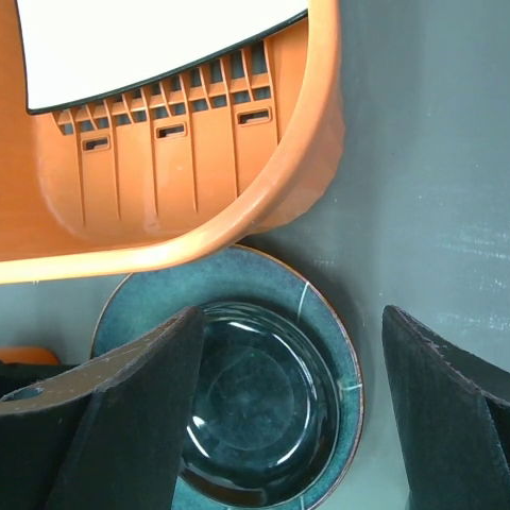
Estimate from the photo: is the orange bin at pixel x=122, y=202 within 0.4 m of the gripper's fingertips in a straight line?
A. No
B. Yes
B
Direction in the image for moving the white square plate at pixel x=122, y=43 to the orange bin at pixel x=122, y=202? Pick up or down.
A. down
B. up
A
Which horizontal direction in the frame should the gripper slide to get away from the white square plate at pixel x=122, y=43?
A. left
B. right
B
